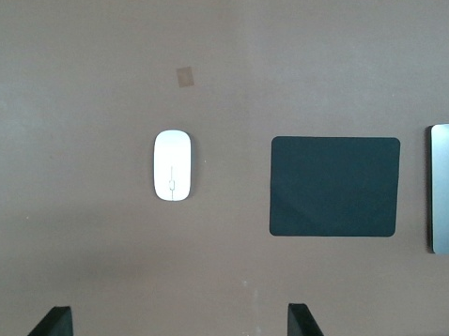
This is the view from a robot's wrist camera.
the mouse seen at <171, 144> alignment move from the gripper's centerline	4.4 cm left / 7.3 cm up
forward gap from fingertips along the gripper's pointing direction to the mouse seen at <171, 144>	42.3 cm
